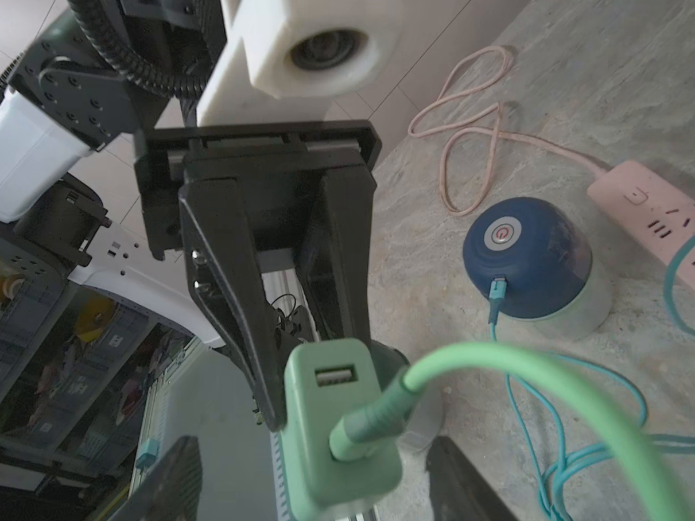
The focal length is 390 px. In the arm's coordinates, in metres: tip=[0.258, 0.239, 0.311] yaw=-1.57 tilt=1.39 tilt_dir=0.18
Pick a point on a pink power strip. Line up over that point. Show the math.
Pink power strip: pixel (672, 220)
Going straight down, the gripper lands at: (328, 461)
Offset right in the image ≈ 0.138 m
Offset up in the image ≈ 0.200 m
Image right, in the arm's axes = (cos(yaw), sin(yaw)) = (cos(-1.57), sin(-1.57)) = (0.001, -1.000)
Image up, in the arm's axes = (-sin(yaw), cos(yaw)) = (1.000, 0.001)
Move = offset right × image right + offset up × image up = 0.138 × (0.001, -1.000) + 0.200 × (1.000, 0.001) = (0.200, -0.138) m
New position = tip + move = (0.258, 0.239) + (0.200, -0.138) = (0.458, 0.101) m
Distance to move = √(0.200² + (-0.138)²) = 0.243 m
Lined up before moving (within 0.02 m)? 0.243 ≥ 0.02, so no
